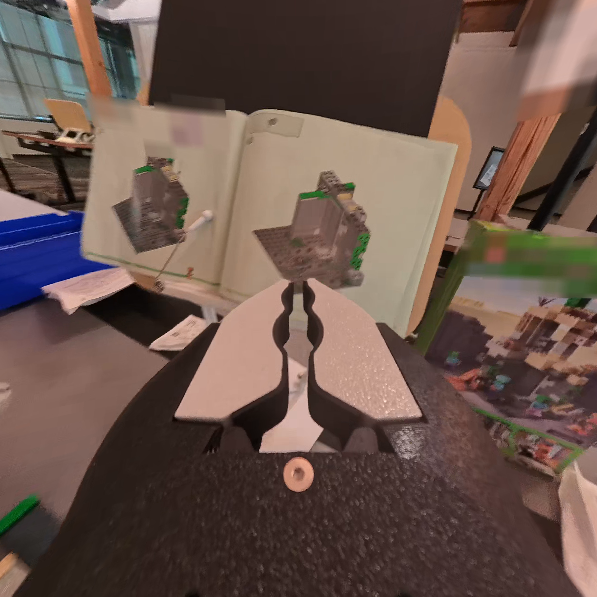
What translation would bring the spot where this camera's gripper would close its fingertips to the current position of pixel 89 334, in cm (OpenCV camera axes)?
(-35.9, 7.0, 28.5)

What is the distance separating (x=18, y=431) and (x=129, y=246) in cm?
25.1

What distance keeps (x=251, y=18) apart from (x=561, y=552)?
1.967ft

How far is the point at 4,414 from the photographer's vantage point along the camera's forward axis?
303mm

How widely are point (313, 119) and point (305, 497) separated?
0.862 feet

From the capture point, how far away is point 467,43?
15.065 feet

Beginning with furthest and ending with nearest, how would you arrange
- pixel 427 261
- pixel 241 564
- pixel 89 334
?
1. pixel 89 334
2. pixel 427 261
3. pixel 241 564

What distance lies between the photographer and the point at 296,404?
35.4cm

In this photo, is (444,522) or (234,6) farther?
(234,6)

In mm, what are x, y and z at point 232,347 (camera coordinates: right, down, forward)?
(-22, 17, 84)

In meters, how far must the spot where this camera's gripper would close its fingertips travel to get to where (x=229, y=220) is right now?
0.152

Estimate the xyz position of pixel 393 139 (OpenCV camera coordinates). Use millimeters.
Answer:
(83, -138, 217)

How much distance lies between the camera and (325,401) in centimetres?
6.9

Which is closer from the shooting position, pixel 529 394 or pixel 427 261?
pixel 427 261

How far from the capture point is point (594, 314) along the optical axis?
0.234 m

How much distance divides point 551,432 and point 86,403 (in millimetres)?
568

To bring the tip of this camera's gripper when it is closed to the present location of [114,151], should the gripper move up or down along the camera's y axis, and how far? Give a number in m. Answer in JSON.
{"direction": "up", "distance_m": 0.156}

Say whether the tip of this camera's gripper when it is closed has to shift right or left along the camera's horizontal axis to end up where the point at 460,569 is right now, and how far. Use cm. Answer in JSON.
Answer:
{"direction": "right", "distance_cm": 2.5}

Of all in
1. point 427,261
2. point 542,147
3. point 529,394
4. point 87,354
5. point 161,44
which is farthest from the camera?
point 542,147

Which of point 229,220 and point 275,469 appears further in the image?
point 229,220

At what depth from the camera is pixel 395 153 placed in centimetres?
21.7

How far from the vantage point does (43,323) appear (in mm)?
439

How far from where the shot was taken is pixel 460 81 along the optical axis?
15.753 ft

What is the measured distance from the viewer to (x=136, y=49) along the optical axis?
14.309ft

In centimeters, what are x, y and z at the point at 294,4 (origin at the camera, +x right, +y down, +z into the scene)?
(-0.3, -26.5, 22.6)

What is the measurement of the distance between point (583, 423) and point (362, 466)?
38.5 centimetres

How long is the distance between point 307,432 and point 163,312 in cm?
36.3
